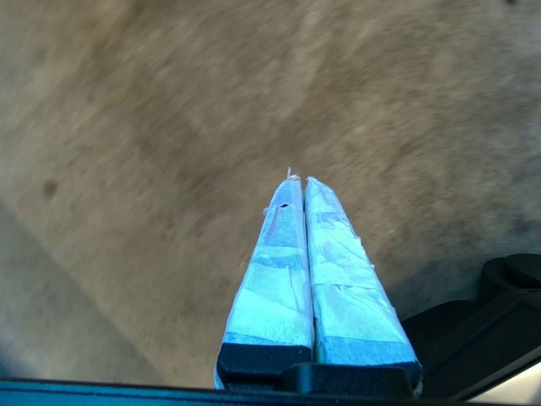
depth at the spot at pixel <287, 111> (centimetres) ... 46.5
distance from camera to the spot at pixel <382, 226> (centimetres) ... 49.8
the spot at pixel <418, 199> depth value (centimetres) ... 48.9
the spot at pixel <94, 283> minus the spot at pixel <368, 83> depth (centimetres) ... 6.9
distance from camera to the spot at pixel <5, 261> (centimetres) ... 52.0
